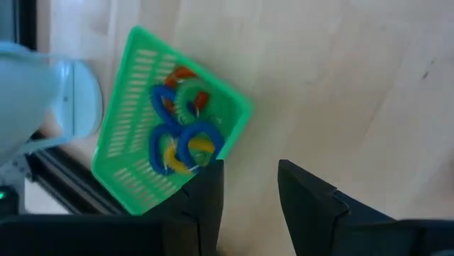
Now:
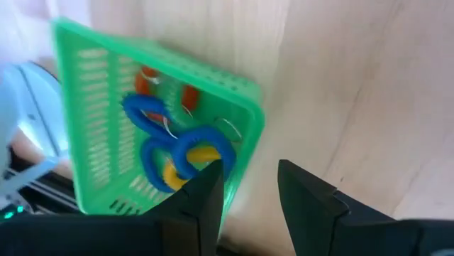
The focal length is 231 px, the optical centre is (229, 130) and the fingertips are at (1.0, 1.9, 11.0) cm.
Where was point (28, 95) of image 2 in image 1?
[70, 82]
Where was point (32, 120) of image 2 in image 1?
[64, 102]
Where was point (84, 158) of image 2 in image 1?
[109, 133]
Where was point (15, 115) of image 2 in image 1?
[55, 94]
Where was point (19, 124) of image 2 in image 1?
[55, 102]
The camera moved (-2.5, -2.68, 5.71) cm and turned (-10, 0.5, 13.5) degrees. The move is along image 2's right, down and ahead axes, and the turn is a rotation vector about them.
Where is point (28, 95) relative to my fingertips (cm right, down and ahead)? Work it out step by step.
Match in image 1: (70, 82)
Lens distortion: small
Corrected for the turn = (70, 82) rotated by (10, -0.5, -13.5) degrees = (49, 79)
Parallax in x = 49 - 28 = 21 px
Pixels from centre = 49 - 229 = -180 px
Depth = (focal length * move right - pixels from centre * move ahead) / parallax = (231 * (-2.5) - (-180) * 5.71) / 21 = (-577.5 - (-1027.8)) / 21 = 450.3 / 21 = 21.4 cm
Right of the camera ≈ -18.9 cm
Down from the camera ≈ -3.3 cm
From the fingertips = (right, down, depth) - fingertips = (-18.9, -3.3, 21.4) - (1.0, 1.9, 11.0) = (-19.9, -5.2, 10.4) cm
Is that point where the fingertips would close? no
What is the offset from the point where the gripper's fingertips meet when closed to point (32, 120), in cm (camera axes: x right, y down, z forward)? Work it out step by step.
Match in image 1: (64, 102)
Lens distortion: small
Corrected for the turn = (64, 102) rotated by (10, -0.5, -13.5) degrees = (50, 101)
Parallax in y = 101 - 120 = -19 px
Pixels from centre = 101 - 130 = -29 px
Depth = (focal length * move down - pixels from centre * move ahead) / parallax = (231 * (-2.68) - (-29) * 5.71) / (-19) = (-619.08 - (-165.59)) / (-19) = -453.49 / (-19) = 23.9 cm
Right of the camera ≈ -20.7 cm
Down from the camera ≈ -1.0 cm
From the fingertips = (right, down, depth) - fingertips = (-20.7, -1.0, 23.9) - (1.0, 1.9, 11.0) = (-21.7, -2.9, 12.9) cm
Is that point where the fingertips would close? no
